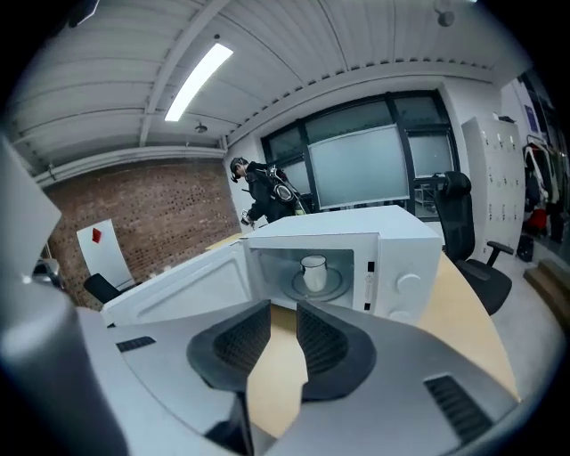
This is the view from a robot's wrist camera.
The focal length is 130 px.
Query: Compute the depth of the surface at 254,254 in camera coordinates. (in m) Answer in JSON.
Result: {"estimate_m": 0.44}
Query: which of the surface at 209,165 and the surface at 164,242 does the camera see from farther away
Answer in JSON.
Result: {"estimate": "surface at 209,165"}
Query: Tell me the distance from the viewpoint to the surface at 164,243. (in m) Answer in JSON.
Result: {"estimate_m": 2.10}
Query: How far from the camera would you say the surface at 188,258 is? (in m) Answer in JSON.
Result: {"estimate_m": 2.50}
Query: From the camera's point of view, is the surface at 282,300 or the surface at 404,182 farther away? Answer in JSON.
Result: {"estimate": "surface at 404,182"}
